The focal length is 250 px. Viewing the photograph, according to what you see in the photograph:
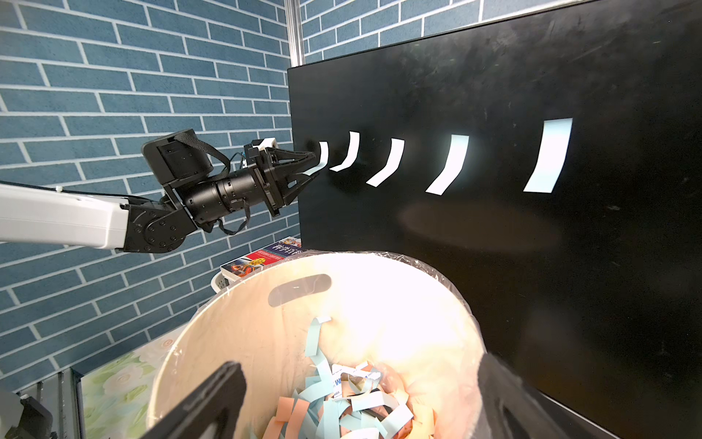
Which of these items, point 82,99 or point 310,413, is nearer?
point 310,413

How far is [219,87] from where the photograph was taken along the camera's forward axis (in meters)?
0.66

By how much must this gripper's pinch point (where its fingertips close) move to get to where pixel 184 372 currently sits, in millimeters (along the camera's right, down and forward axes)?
(-145, 66, 115)

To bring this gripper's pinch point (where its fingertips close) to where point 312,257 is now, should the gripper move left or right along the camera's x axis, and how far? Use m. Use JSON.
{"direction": "left", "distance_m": 0.058}

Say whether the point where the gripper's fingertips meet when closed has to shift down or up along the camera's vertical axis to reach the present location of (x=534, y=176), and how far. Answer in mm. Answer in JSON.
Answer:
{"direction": "up", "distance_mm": 94}

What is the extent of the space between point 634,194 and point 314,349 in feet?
1.26

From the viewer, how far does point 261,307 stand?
1.035 ft

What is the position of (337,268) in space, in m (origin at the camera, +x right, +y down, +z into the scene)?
(-0.022, 0.057, 0.351)

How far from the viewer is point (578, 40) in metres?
0.19

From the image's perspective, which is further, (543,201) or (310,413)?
(310,413)

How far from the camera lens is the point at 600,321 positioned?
8.98 inches

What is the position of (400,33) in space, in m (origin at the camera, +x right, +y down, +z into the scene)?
(0.112, -0.423, 0.580)

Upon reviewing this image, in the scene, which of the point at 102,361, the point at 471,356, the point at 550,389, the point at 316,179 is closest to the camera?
the point at 471,356

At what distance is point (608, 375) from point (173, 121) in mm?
864

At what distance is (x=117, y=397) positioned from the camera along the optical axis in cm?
49.9

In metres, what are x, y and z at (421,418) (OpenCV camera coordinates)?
(0.085, 0.224, 0.306)

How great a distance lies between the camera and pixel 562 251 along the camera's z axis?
0.23m

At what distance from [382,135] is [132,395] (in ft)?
2.22

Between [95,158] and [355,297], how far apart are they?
0.62 metres

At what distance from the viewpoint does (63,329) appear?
0.54m

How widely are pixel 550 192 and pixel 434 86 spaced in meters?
0.16

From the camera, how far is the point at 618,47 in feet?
0.59

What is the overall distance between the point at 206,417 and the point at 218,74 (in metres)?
0.79

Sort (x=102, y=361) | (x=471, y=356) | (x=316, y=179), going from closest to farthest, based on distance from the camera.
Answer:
(x=471, y=356) < (x=316, y=179) < (x=102, y=361)

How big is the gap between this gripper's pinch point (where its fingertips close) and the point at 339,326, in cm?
29.4

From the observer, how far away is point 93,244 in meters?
0.30
